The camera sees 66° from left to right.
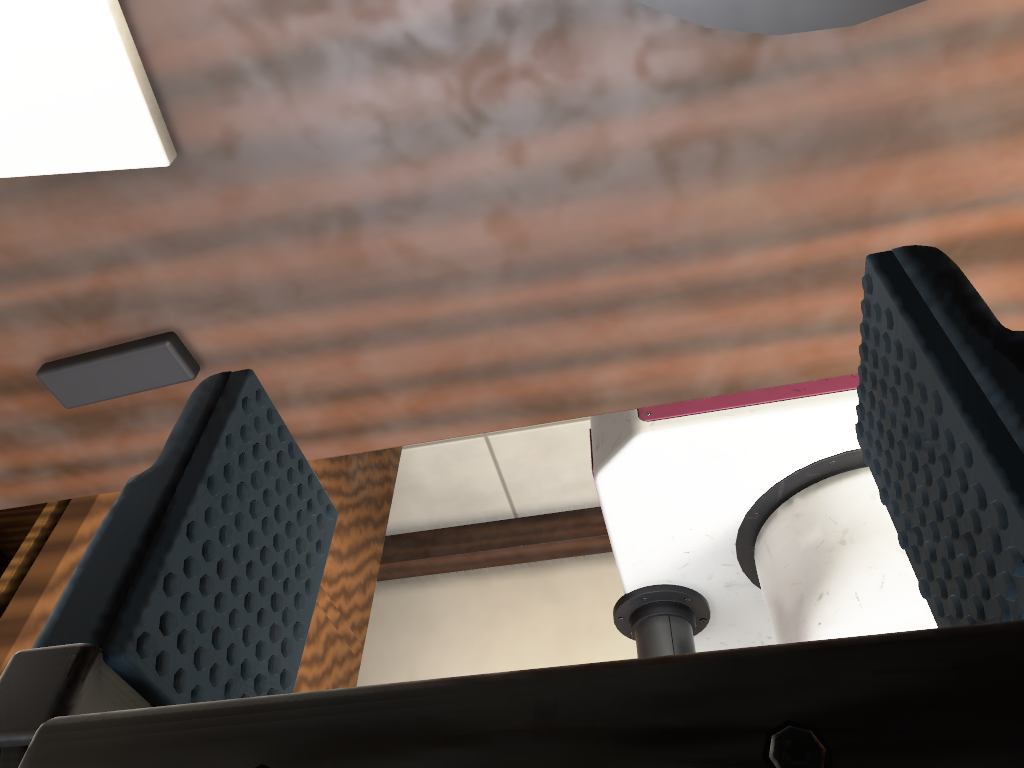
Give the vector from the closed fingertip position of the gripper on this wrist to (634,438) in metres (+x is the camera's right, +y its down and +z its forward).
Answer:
(0.084, 0.038, 0.458)

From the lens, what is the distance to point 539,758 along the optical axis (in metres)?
0.061

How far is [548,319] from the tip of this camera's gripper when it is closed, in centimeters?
29.7

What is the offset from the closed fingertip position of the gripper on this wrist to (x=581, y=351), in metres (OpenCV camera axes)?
(0.031, -0.021, 0.308)

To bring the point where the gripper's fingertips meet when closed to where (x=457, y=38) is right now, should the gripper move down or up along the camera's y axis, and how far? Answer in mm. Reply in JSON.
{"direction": "up", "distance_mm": 150}

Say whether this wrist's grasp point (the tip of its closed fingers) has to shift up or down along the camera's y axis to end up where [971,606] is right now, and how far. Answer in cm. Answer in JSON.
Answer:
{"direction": "down", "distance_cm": 2.2}

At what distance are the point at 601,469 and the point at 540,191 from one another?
0.292m

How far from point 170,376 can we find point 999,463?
440mm

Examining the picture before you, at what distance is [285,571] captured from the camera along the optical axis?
0.418 feet

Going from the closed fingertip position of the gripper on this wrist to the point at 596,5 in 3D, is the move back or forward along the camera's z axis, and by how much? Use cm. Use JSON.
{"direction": "forward", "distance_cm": 19.0}

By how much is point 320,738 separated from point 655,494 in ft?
1.895

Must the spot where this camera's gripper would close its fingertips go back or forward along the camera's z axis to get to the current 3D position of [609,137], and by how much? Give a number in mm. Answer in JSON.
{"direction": "forward", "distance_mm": 227}

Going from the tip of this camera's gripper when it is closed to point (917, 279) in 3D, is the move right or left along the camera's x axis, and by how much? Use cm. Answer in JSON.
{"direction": "right", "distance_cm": 4.5}

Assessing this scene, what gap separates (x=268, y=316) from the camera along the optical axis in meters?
0.430

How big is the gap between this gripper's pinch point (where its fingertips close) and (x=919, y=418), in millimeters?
54

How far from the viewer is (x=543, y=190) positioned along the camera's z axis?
0.376 metres

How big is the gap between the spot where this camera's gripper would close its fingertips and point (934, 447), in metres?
0.056

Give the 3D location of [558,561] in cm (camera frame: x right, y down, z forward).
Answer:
(10.0, 38.3, 168.3)

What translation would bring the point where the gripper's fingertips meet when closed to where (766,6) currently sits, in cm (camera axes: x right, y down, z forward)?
(9.2, -15.2, 17.7)

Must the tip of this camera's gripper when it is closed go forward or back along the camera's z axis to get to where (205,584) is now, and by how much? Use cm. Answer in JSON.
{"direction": "back", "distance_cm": 2.6}
